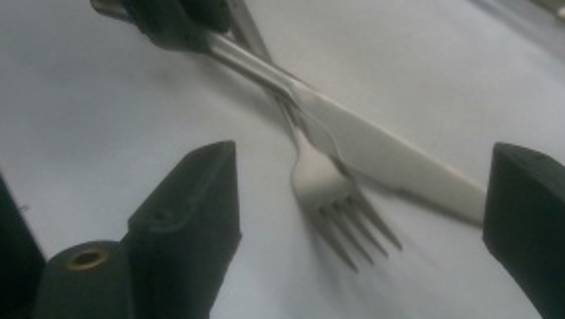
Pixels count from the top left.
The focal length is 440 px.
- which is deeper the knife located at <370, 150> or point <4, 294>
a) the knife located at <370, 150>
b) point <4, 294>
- b)
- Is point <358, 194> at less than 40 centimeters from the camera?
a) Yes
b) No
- a)
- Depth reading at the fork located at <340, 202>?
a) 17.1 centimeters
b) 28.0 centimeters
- a)
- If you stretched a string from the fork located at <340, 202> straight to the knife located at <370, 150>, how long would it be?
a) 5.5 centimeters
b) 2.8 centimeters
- b)
